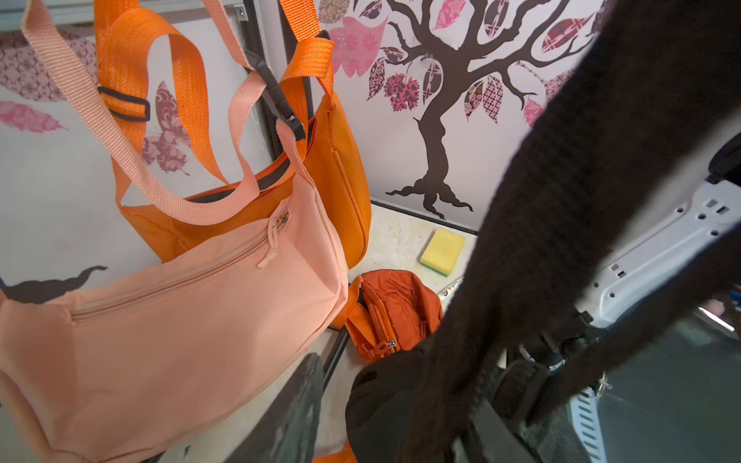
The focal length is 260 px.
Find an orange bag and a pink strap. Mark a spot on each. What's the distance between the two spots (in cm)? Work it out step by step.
Orange bag: at (389, 315), depth ≈ 43.6 cm
Pink strap: at (73, 85), depth ≈ 15.0 cm
Gap in the image plane ≈ 30.0 cm
Depth gap = 43.6 - 15.0 = 28.6 cm
Total distance = √(gap in the image plane² + depth gap²) = √(30.0² + 28.6²) = 41.4 cm
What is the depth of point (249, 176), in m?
0.252
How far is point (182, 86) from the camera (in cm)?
24.0
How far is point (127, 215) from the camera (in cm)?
25.0
